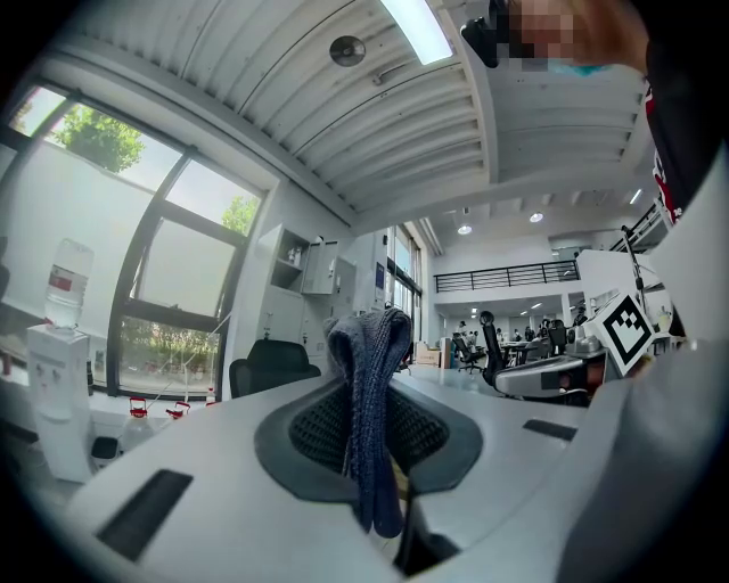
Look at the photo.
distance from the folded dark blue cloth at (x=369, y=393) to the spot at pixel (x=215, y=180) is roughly 223.7 centimetres
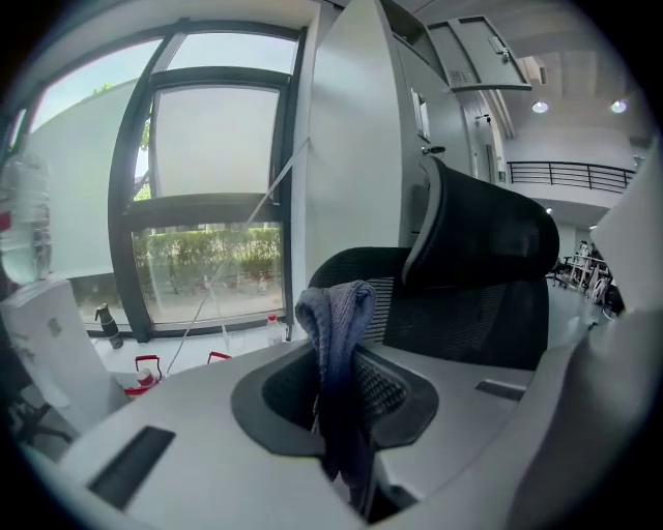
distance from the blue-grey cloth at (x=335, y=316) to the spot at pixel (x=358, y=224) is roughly 23.1 centimetres
